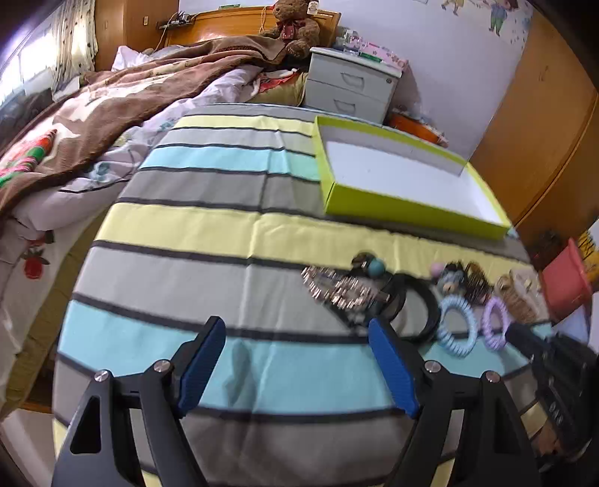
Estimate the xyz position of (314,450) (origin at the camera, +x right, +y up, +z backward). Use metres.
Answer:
(0.011, -0.111, -0.098)

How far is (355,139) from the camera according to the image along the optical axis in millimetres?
275

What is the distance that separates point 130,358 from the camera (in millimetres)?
108

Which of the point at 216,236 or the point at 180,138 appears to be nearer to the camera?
the point at 216,236

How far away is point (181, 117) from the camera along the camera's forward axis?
1.318ft

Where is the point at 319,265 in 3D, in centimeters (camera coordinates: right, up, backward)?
(1.8, -0.6, -16.8)

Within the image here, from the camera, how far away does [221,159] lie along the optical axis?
22.3 centimetres

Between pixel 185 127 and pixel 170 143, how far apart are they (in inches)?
1.81

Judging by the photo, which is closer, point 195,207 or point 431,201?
point 195,207

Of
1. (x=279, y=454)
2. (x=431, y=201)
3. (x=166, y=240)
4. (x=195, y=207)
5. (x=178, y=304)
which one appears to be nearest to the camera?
(x=279, y=454)

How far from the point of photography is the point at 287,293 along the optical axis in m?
0.152

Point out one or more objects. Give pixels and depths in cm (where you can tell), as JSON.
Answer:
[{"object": "pink bin", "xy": [565, 279]}, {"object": "rhinestone clip", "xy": [337, 290], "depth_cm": 15.7}]

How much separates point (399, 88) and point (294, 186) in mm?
1342

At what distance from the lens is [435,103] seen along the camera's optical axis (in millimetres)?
946

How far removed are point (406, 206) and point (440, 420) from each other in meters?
0.180

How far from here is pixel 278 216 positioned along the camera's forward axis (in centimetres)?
18.8

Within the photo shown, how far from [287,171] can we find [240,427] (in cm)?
22.2

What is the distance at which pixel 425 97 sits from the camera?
0.948m
